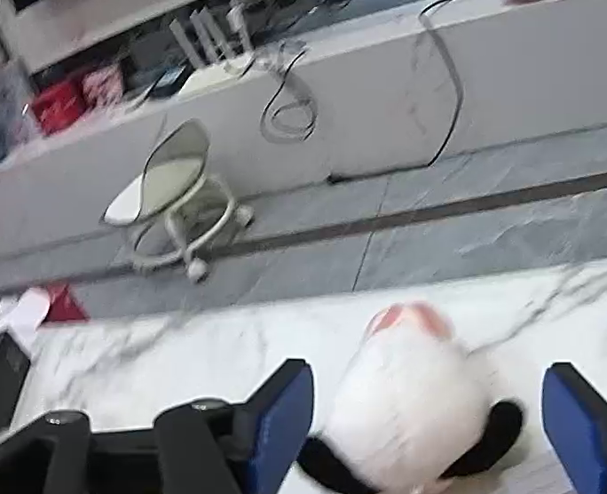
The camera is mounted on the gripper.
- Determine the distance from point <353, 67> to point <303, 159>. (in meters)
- 0.27 m.
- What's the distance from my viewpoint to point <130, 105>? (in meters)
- 1.79 m.
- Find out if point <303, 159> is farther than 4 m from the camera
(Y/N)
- N.
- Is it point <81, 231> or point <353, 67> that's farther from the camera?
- Point <81, 231>.
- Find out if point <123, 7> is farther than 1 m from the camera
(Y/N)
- Y.
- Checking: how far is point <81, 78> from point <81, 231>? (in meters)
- 0.47 m.
